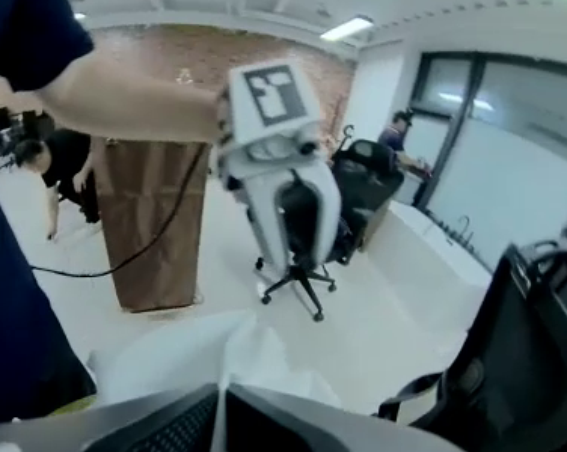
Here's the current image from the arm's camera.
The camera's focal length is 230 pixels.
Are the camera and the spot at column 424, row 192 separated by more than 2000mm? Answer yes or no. yes
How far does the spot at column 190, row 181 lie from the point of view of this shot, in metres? The depth of the spot at column 190, row 181 is 0.775m.
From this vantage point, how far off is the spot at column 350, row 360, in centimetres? The spot at column 350, row 360 sits 128.9cm from the camera.
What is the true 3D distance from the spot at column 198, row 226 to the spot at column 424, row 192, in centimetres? A string stretched from the spot at column 198, row 226 to the spot at column 424, row 192 would measure 306.7cm.
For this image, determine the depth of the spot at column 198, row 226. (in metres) The spot at column 198, row 226 appears at a camera distance of 0.872m.
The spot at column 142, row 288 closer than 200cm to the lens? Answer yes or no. yes
